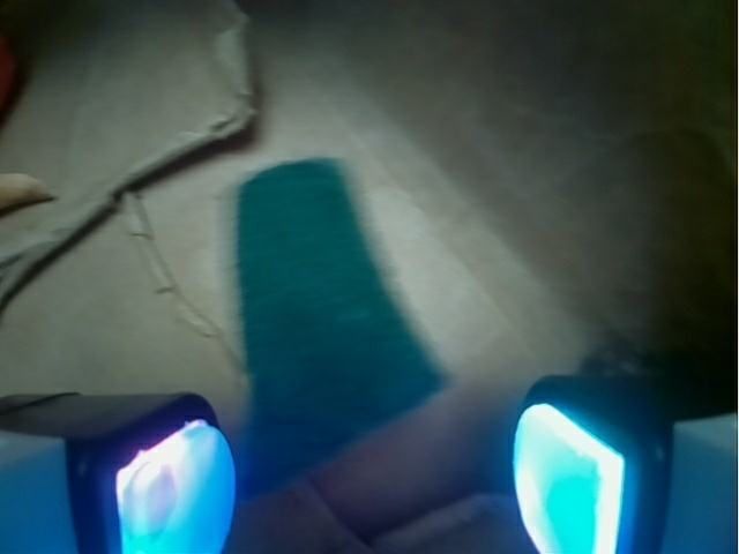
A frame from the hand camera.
How far into the scene is the surface at (353, 176), counting from the camera? Roughly is fine.
Answer:
10 cm.
Estimate the camera's range to the surface at (269, 366). Roughly is fine.
Answer:
7 cm.
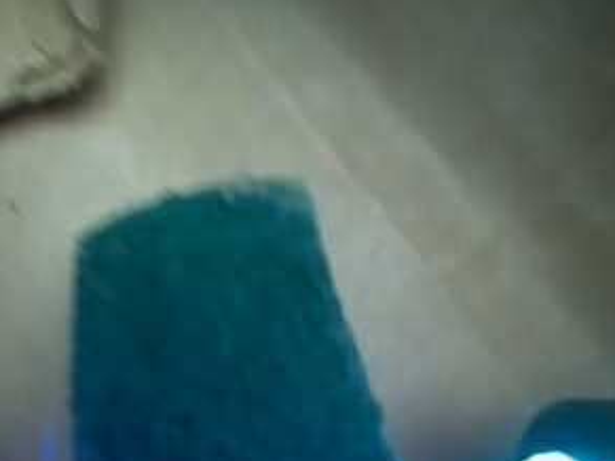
How far into the scene is the surface at (292, 419), counting from the camera? Roughly is fine.
Answer:
7 cm.
Estimate the camera's range to the surface at (561, 390). Roughly is fine.
Answer:
10 cm.
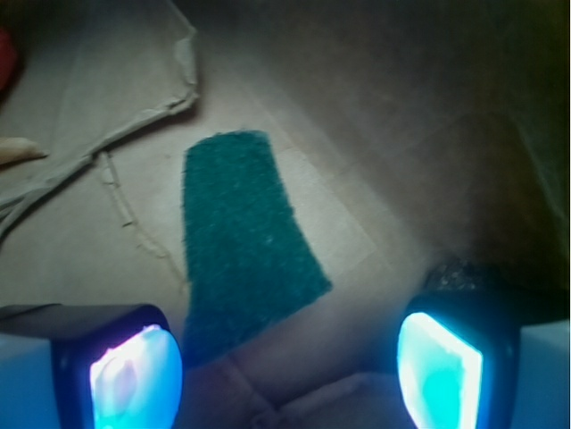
How far into the scene is the surface at (348, 110), counting from the camera? Roughly is fine.
Answer:
10 cm.
Estimate the camera's range to the surface at (425, 250). Roughly is fine.
Answer:
11 cm.
